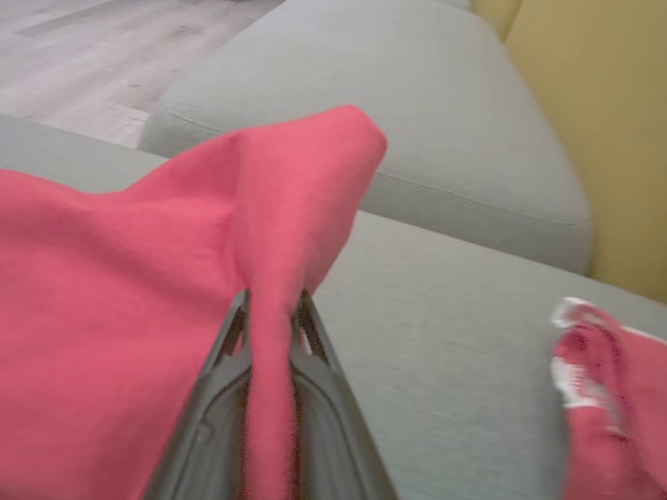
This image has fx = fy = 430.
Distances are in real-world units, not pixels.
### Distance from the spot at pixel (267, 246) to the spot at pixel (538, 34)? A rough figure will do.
1181 mm

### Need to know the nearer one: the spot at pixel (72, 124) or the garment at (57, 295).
the garment at (57, 295)

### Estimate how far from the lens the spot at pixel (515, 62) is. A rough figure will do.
1143 mm

